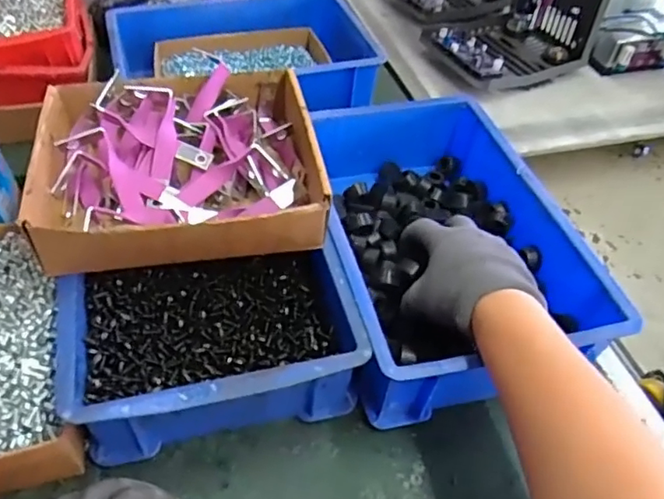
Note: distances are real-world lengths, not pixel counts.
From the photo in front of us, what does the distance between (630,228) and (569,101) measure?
18.4 cm

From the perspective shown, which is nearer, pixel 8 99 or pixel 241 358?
pixel 241 358

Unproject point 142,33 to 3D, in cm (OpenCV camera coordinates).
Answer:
(-23.7, -26.9, 70.6)

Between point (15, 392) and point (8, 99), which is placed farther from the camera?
point (8, 99)

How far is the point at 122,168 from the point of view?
447mm

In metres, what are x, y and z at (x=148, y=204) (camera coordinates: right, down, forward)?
(-0.145, -0.035, 0.447)

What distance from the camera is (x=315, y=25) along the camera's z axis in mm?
769

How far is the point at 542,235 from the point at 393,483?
0.247 metres

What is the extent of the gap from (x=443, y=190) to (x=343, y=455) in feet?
0.930

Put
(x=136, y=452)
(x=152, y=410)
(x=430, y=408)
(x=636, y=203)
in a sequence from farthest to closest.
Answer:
1. (x=636, y=203)
2. (x=430, y=408)
3. (x=136, y=452)
4. (x=152, y=410)

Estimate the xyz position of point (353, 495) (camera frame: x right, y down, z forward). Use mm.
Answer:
(14, 172, 404)

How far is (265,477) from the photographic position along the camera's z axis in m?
0.409

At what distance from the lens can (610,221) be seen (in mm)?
740

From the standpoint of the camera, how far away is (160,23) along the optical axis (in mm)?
720

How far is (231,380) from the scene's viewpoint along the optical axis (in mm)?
376

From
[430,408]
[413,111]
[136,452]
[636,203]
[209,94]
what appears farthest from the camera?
[636,203]

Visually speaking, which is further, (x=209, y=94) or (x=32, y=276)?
(x=209, y=94)

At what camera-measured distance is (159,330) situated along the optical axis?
437mm

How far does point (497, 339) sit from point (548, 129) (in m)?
0.457

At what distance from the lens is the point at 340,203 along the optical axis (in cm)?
56.0

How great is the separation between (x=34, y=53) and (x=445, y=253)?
491mm

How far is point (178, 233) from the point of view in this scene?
0.398m

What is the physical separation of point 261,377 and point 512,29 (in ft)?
2.336
